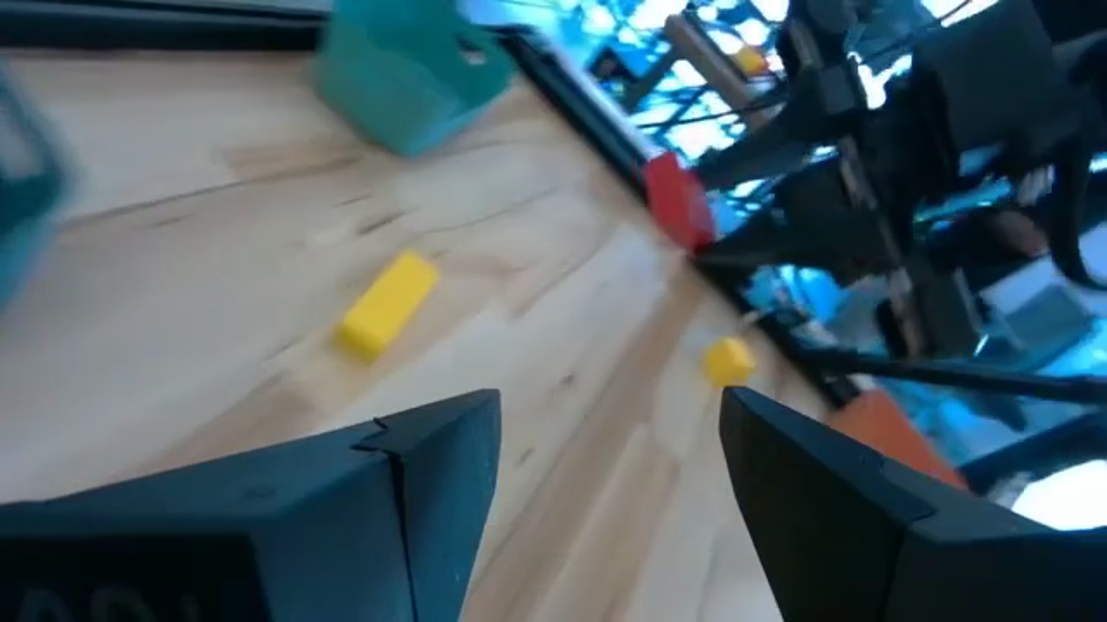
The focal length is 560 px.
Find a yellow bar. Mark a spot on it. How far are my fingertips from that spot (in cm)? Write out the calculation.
Where the fingertips would meet: pixel (611, 414), depth ≈ 11.0 cm
Yellow bar: pixel (384, 306), depth ≈ 29.2 cm
Ahead = object depth - fingertip depth = 29.2 - 11.0 = 18.2 cm
Right of the fingertips ≈ -10.1 cm
Down from the fingertips ≈ -2.4 cm
Total distance = √(ahead² + right² + down²) = √(18.2² + (-10.1)² + (-2.4)²) = 21.0 cm
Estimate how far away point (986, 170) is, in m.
0.22
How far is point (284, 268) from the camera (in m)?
0.28
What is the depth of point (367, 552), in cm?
5.4
